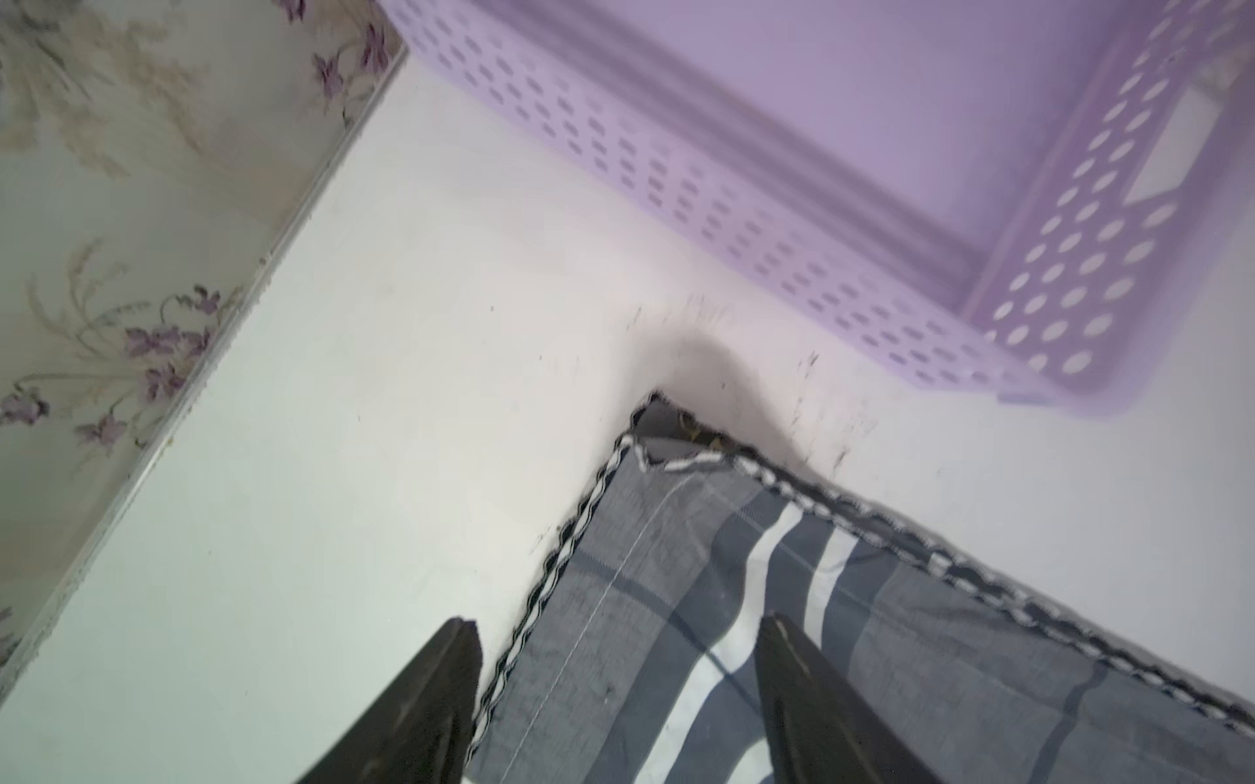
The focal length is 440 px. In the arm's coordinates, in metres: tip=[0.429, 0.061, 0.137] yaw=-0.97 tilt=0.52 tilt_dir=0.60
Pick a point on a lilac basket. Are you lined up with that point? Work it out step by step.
Lilac basket: pixel (974, 175)
Going straight down, the gripper lands at: (622, 507)
Gap right in the image ≈ 0.178 m
Gap up in the image ≈ 0.158 m
Image right, in the arm's axes = (cos(yaw), sin(yaw)) = (cos(-0.97), sin(-0.97)) = (0.565, -0.825)
Image up, in the arm's axes = (-sin(yaw), cos(yaw)) = (0.825, 0.565)
Move = gap right · image right + gap up · image up = 0.178 · (0.565, -0.825) + 0.158 · (0.825, 0.565) = (0.231, -0.058) m
Goal = tip + move = (0.429, 0.061) + (0.231, -0.058) = (0.660, 0.003) m
Length of the move = √(0.231² + (-0.058)²) = 0.238 m
Lined up (within 0.02 m)? 0.238 ≥ 0.02, so no
